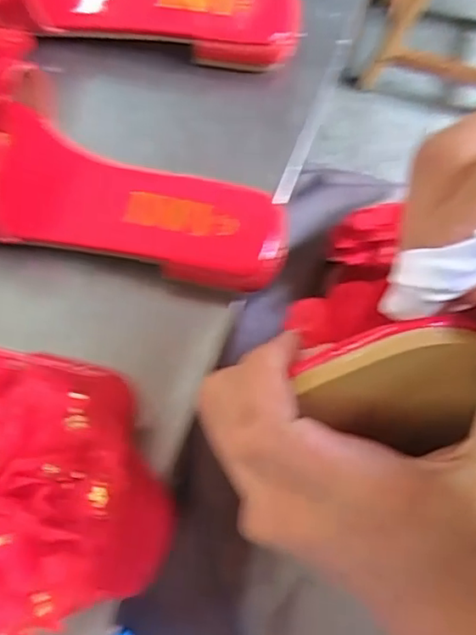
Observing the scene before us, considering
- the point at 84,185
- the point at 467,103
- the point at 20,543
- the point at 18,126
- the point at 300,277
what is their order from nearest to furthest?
1. the point at 20,543
2. the point at 18,126
3. the point at 84,185
4. the point at 300,277
5. the point at 467,103

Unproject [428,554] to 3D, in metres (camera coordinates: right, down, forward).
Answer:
(0.059, 0.076, 0.197)

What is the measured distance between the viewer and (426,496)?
18.7 centimetres

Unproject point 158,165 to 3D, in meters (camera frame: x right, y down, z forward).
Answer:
(-0.055, -0.099, 0.382)

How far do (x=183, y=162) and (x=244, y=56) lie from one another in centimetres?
8.1

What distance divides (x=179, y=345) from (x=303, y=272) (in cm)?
16.2

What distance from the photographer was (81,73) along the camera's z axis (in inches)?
15.08

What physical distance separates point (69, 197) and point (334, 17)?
233mm

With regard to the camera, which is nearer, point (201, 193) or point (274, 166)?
point (201, 193)

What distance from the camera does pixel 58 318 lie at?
350 mm

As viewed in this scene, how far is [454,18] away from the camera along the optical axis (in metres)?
1.372

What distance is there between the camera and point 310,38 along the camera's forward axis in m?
0.421

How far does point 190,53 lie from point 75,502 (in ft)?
0.988

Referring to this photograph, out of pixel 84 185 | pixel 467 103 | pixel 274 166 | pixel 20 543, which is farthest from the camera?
pixel 467 103

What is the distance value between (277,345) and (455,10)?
1.426 meters

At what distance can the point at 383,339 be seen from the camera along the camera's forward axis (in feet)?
0.584

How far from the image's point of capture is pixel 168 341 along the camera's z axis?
0.354 m

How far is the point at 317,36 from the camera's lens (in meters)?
0.421

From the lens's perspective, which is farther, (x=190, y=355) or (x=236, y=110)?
(x=236, y=110)

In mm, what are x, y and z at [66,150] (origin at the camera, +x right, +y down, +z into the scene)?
(-102, -97, 333)

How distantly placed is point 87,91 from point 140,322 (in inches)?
6.18

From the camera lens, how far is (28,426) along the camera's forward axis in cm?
23.1
